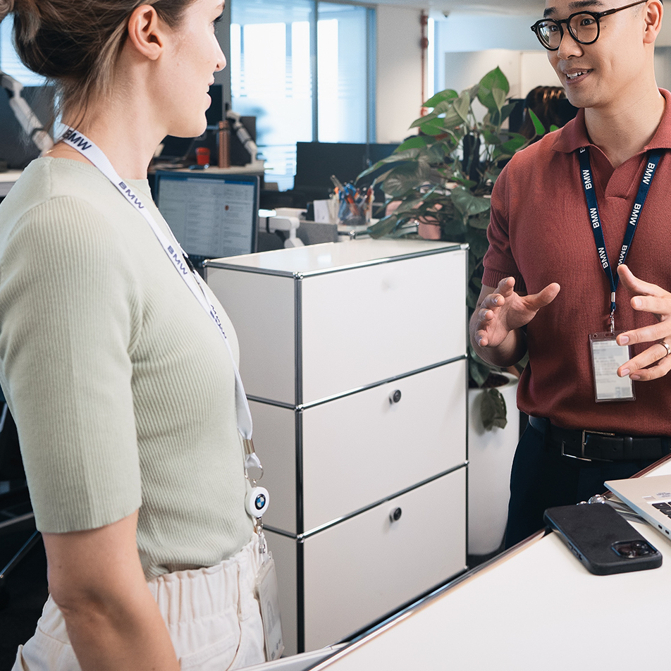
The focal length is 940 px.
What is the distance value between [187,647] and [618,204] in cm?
101

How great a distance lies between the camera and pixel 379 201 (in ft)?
16.4

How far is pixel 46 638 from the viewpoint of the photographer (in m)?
1.02

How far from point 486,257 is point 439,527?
3.92 feet

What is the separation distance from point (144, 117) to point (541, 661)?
26.6 inches

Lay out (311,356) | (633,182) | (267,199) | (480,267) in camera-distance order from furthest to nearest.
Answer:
(267,199) → (480,267) → (311,356) → (633,182)

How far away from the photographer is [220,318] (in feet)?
3.52

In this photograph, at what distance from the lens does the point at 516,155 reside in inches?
68.5

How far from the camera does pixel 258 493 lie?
3.60ft

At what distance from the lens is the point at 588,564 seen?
41.4 inches

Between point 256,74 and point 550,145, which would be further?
point 256,74

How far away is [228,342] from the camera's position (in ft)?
3.42

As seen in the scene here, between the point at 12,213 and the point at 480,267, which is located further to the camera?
the point at 480,267

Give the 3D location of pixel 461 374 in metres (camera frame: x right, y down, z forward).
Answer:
(0.37, 0.11, 2.78)

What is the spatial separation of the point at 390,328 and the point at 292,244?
0.67m

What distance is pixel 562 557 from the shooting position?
1.09m

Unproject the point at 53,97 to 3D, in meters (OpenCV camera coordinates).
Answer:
(-0.30, -0.26, 1.02)

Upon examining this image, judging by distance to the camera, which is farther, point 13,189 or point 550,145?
point 550,145

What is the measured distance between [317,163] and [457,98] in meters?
3.62

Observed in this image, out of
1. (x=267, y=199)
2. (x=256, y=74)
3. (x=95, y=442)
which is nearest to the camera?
(x=95, y=442)

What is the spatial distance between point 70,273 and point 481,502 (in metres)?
2.41

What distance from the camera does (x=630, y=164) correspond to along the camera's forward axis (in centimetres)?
159

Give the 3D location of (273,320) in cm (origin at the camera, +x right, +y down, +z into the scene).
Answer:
(-15, -4, 232)
